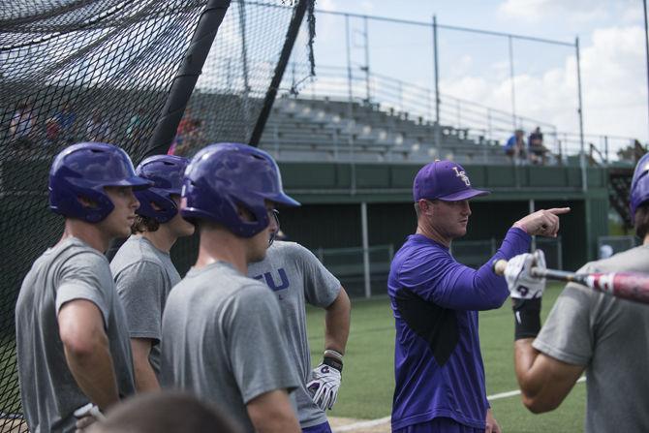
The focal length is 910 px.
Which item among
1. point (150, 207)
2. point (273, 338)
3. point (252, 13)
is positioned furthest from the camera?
point (252, 13)

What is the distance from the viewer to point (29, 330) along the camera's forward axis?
3227mm

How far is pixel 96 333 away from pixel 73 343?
0.09 m

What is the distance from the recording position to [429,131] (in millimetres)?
30484

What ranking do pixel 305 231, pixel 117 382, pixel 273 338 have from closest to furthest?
1. pixel 273 338
2. pixel 117 382
3. pixel 305 231

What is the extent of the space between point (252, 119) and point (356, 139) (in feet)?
69.2

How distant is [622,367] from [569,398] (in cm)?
669

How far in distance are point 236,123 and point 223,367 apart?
4874 mm

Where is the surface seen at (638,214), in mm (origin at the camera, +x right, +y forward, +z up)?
(995, 2869, 6)

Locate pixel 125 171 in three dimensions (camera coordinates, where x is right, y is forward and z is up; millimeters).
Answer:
(-751, 3422, 168)

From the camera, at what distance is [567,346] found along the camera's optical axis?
8.73ft

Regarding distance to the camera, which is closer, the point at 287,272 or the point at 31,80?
the point at 287,272

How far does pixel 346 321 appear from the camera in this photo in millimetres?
4801

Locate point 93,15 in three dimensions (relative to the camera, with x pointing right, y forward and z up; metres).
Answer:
(-1.49, 5.85, 1.30)

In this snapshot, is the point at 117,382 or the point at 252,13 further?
the point at 252,13

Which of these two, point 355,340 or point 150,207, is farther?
point 355,340

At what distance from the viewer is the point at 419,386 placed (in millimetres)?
4055

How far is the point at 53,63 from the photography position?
5676mm

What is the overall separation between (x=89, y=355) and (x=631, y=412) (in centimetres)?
168

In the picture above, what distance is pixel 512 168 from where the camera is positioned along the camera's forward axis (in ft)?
92.4

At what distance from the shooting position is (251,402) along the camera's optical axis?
256cm

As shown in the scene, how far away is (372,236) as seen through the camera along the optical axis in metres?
26.5

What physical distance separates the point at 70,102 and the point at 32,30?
1.00 meters
